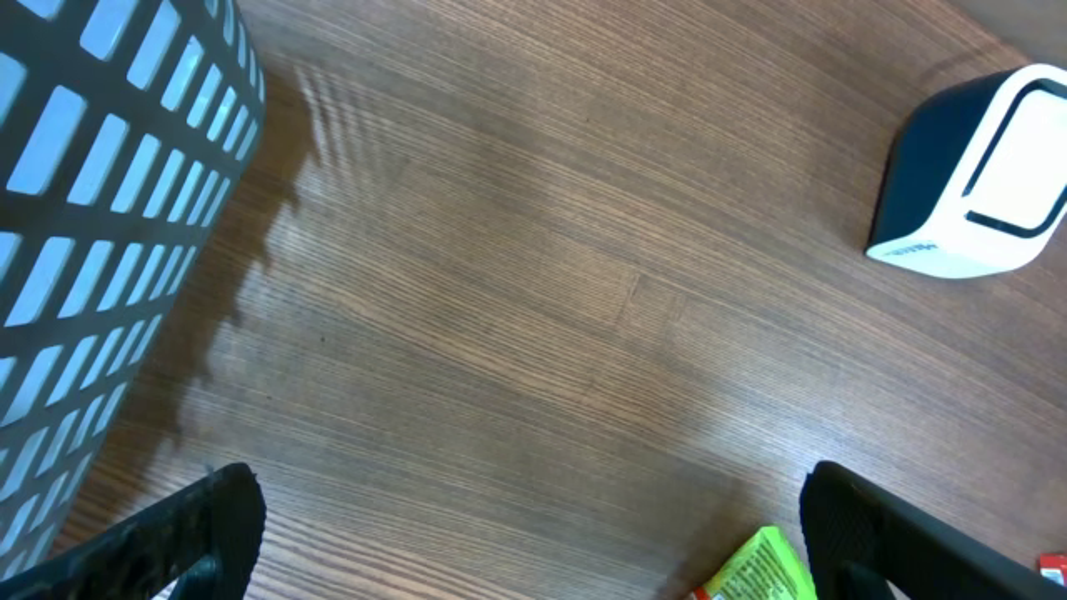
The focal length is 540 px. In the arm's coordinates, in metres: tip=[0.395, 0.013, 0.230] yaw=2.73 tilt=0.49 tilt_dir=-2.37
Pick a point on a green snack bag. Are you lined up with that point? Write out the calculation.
Green snack bag: pixel (764, 574)
Spot straight below the gripper: (456, 353)
Offset right in the image ≈ 0.202 m
Offset up in the image ≈ -0.148 m
Image right, in the arm's axes = (cos(yaw), sin(yaw)) = (cos(2.73), sin(2.73)) = (-0.916, 0.400)
Image up, in the arm's axes = (-sin(yaw), cos(yaw)) = (-0.400, -0.916)
Move = offset right * image right + offset up * image up = 0.202 * (-0.916, 0.400) + (-0.148) * (-0.400, -0.916) = (-0.126, 0.216) m
New position = tip + move = (0.395, 0.013) + (-0.126, 0.216) = (0.269, 0.229) m
Length of the move = sqrt((-0.126)^2 + 0.216^2) = 0.250 m
Lined up (within 0.02 m)? 0.250 >= 0.02, so no
